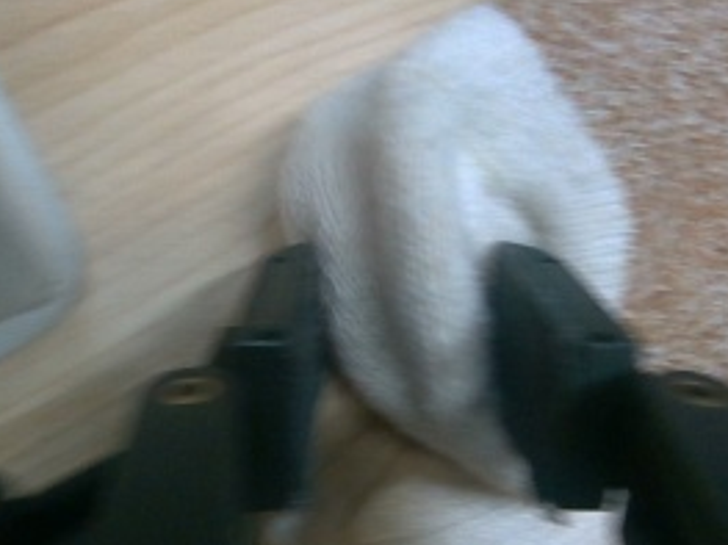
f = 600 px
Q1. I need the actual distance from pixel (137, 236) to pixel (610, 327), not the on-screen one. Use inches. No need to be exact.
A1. 3

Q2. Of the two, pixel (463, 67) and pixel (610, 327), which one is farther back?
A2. pixel (463, 67)

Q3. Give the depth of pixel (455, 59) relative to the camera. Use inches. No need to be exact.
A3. 4

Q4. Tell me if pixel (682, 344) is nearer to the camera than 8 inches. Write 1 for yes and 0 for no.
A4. 1

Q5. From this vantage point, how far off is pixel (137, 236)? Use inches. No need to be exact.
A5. 4

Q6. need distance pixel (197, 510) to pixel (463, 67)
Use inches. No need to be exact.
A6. 3

